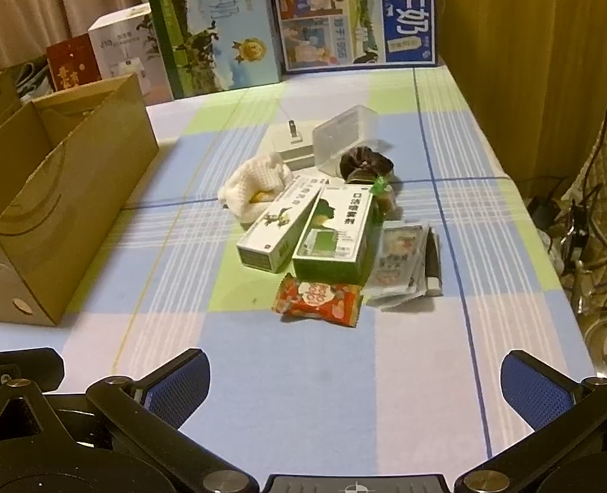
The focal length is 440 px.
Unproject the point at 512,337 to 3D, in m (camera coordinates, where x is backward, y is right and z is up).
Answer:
(-0.318, 0.164, -0.073)

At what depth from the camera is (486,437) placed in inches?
10.36

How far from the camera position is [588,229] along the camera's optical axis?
68.1cm

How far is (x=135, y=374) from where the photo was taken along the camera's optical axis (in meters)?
0.353

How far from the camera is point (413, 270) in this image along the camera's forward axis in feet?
1.158

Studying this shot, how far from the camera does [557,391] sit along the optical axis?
88mm

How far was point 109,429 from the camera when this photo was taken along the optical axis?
7.5cm

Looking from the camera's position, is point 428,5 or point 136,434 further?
point 428,5

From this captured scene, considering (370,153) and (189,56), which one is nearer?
(370,153)

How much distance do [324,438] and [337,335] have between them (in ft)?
0.298

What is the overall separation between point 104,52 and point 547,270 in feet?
2.612

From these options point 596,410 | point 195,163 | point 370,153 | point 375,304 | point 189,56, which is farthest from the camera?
point 189,56

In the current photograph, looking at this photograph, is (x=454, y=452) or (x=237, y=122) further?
(x=237, y=122)

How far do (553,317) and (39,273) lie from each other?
47.3 cm

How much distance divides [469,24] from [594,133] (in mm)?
443

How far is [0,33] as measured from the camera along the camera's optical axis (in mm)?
1563

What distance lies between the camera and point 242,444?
0.293m

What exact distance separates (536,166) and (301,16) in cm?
67.4

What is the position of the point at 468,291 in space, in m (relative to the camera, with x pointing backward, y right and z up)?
(-0.364, 0.141, -0.039)

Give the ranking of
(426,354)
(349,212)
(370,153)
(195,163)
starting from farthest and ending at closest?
(195,163) > (370,153) > (349,212) > (426,354)

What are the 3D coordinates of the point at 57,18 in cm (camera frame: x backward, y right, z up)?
(-146.9, -105.1, 93.2)

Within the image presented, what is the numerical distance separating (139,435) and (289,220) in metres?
0.370

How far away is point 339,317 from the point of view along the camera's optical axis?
1.172 ft
